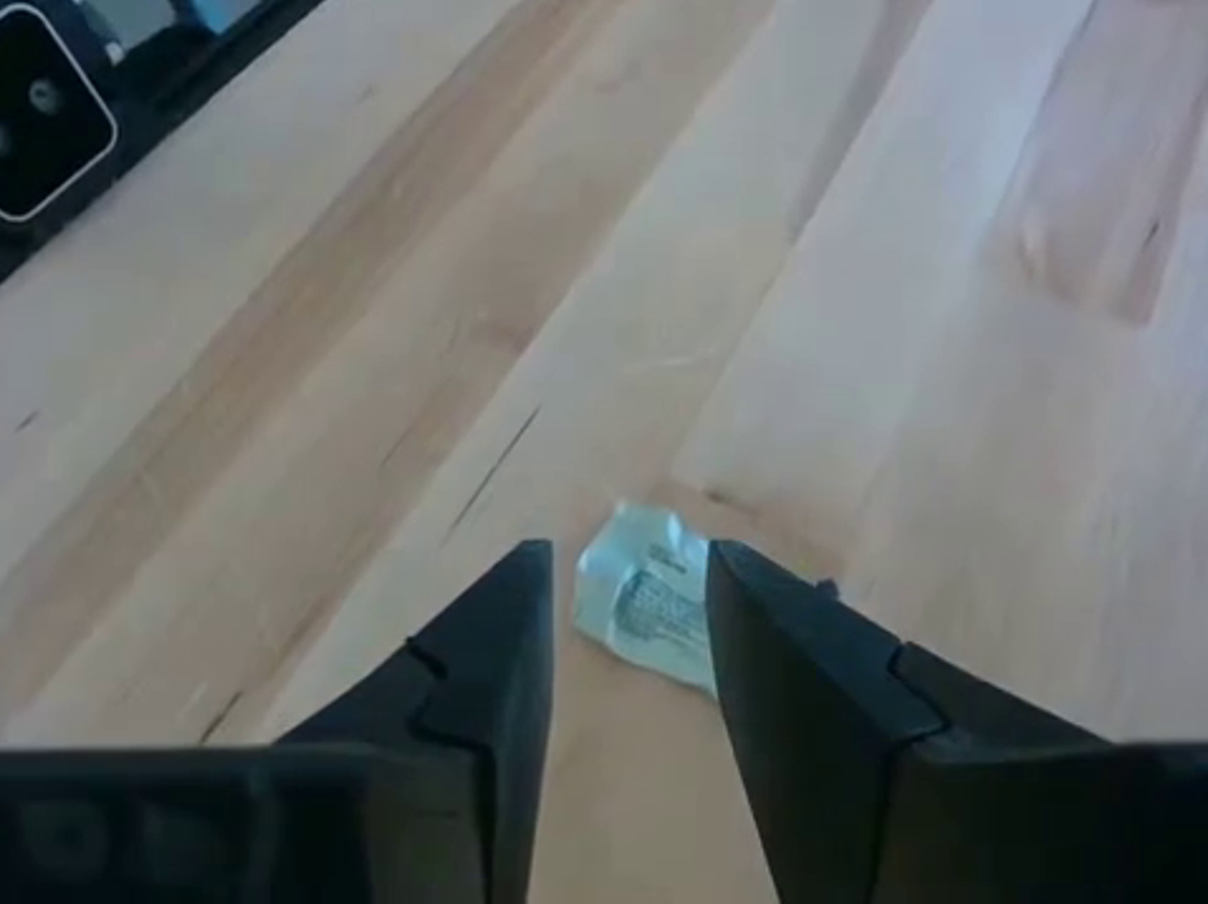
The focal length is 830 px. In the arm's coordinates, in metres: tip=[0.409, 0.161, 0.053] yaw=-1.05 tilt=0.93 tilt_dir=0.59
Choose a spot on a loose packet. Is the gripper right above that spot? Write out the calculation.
Loose packet: pixel (648, 602)
Spot straight below the gripper: (652, 707)
Error right in the image ~ 0.000 m
Error up in the image ~ 0.020 m
Image right, in the arm's axes = (cos(yaw), sin(yaw)) = (cos(-1.05), sin(-1.05)) = (0.498, -0.867)
Image up, in the arm's axes = (-sin(yaw), cos(yaw)) = (0.867, 0.498)
Move = error right * image right + error up * image up = 0.000 * (0.498, -0.867) + 0.020 * (0.867, 0.498) = (0.017, 0.010) m
Goal = tip + move = (0.409, 0.161) + (0.017, 0.010) = (0.426, 0.171) m
Length of the move = sqrt(0.017**2 + 0.010**2) = 0.01972 m
Lined up (within 0.02 m)? 0.01972 < 0.02, so yes
